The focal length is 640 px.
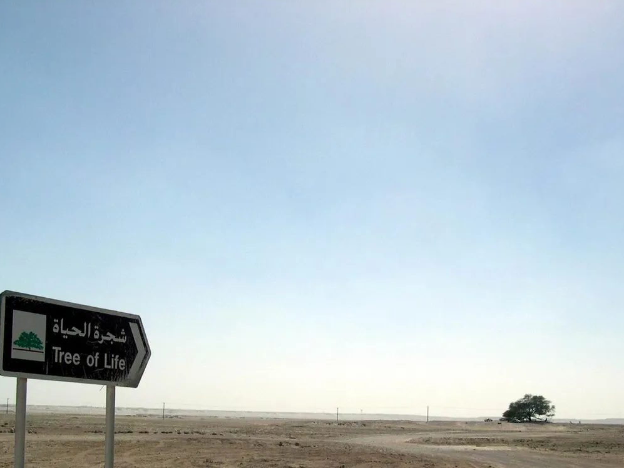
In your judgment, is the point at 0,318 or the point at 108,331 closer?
the point at 0,318

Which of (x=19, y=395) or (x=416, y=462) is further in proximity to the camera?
(x=416, y=462)

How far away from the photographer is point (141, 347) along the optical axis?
6524mm

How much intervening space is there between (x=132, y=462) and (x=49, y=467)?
121 inches

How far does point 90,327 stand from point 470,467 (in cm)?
2282

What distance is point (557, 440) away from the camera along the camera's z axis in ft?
162

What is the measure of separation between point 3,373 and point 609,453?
38291 mm

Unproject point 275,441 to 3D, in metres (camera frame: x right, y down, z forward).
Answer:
(-2.10, 11.96, 37.00)

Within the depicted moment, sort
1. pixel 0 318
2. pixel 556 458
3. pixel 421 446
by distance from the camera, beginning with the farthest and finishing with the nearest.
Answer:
pixel 421 446
pixel 556 458
pixel 0 318

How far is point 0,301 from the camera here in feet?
16.6

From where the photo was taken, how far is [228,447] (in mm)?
30927

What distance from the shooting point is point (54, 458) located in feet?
80.1

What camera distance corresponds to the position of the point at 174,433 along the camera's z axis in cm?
4563

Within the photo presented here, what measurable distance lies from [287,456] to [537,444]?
946 inches

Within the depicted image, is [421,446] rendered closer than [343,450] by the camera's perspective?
No

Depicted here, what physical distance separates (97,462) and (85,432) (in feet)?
85.7

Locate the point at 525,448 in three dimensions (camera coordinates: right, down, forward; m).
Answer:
(13.14, 13.21, 39.65)

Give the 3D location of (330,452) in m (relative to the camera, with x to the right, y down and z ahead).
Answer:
(0.85, 10.25, 30.17)

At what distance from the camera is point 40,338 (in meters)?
5.41

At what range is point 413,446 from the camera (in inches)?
1602

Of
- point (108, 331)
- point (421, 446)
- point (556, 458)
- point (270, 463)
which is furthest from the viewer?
point (421, 446)

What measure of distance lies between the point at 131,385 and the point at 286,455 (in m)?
22.7

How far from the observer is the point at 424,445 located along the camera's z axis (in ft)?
141
